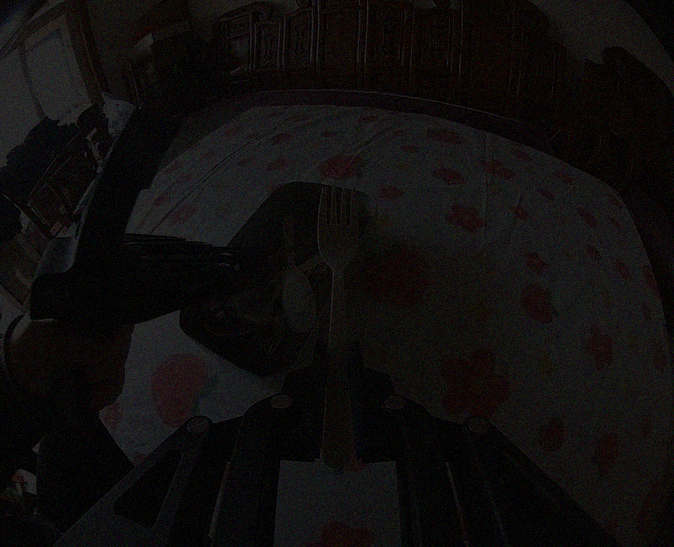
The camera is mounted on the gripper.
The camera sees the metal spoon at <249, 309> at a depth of 0.228m.
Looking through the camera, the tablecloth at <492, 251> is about 0.283m away.
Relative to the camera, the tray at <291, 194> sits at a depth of 0.309m.
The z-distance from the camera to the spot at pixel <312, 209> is 0.326m.
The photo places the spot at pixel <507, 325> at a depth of 0.226m.
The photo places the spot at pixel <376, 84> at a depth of 1.047m.
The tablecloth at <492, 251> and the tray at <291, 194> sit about 0.249m from each other.
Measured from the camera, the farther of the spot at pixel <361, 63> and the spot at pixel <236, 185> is the spot at pixel <361, 63>.
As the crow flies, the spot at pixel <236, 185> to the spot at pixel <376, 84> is 1.046m.
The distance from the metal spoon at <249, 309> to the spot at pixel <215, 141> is 0.553m.
